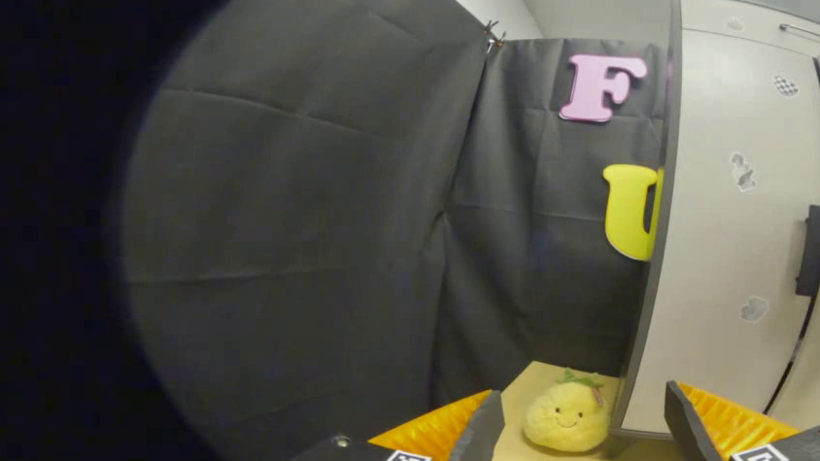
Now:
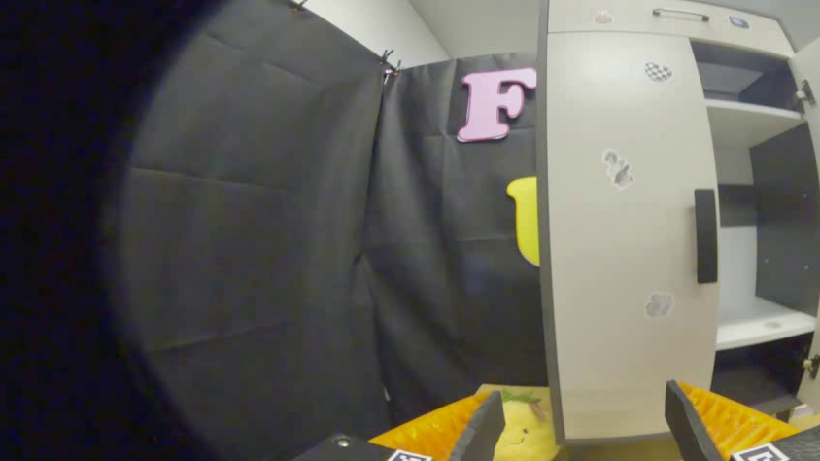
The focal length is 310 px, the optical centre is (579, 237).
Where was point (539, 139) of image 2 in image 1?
[665, 130]
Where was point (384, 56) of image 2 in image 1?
[488, 26]
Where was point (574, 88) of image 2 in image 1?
[707, 88]
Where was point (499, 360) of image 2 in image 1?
[559, 340]
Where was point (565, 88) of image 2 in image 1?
[699, 86]
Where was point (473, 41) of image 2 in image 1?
[576, 24]
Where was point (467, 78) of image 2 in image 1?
[574, 58]
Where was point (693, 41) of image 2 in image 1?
[816, 61]
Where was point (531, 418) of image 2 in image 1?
[590, 403]
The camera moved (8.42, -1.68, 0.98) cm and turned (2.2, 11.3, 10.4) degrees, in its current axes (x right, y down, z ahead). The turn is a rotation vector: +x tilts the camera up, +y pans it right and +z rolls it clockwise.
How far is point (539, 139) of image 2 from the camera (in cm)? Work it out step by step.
Match in image 1: (665, 130)
Lens distortion: too large to triangulate
Depth ≈ 46.0 cm
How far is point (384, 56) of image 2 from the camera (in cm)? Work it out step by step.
Match in image 1: (488, 26)
Lens distortion: too large to triangulate
Depth ≈ 95.3 cm
